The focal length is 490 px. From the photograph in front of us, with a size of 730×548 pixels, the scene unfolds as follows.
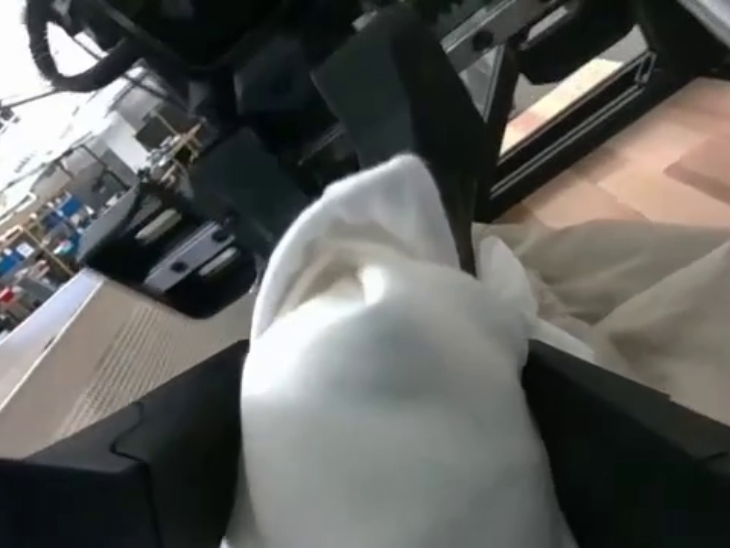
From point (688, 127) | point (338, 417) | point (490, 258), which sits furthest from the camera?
point (688, 127)

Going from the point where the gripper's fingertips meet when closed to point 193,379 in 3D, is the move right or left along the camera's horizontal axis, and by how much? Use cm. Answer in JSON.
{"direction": "left", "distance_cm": 3.5}

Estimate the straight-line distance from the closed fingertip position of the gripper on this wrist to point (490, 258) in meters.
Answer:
0.034

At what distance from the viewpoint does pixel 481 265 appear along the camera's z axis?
0.369 ft

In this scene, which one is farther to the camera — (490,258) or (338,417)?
(490,258)

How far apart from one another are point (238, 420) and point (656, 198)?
0.399m

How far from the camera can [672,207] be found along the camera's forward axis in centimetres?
36.7

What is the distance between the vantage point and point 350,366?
0.244 feet

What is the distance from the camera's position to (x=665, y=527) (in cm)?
6.5

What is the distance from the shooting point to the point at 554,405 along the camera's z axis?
9.0 cm

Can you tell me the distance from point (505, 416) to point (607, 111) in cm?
51.2

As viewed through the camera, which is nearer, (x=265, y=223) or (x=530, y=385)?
(x=530, y=385)

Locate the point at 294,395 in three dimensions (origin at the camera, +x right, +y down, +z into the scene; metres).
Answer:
(-0.011, 0.018, 0.074)

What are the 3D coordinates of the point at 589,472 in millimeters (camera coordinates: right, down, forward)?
(36, 32, 80)

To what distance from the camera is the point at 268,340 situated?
8.2 centimetres

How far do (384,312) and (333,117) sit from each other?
0.284ft

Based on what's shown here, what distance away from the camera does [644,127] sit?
476 mm

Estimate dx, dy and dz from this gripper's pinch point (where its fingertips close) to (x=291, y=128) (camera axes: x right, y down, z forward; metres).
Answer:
(-0.029, -0.063, 0.037)

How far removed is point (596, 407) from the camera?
3.07 inches

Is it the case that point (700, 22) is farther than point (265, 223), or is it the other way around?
point (700, 22)

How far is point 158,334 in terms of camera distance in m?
0.313

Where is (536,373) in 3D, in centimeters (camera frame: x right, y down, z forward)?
(3.3, 1.9, 9.5)

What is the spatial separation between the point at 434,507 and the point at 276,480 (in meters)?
0.024

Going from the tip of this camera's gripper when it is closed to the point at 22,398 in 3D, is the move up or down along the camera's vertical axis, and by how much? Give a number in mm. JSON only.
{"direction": "down", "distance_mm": 37}

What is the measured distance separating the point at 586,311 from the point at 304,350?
0.796 ft

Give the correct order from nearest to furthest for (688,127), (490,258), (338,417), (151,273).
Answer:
(338,417) → (490,258) → (151,273) → (688,127)

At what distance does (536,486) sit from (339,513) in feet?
0.110
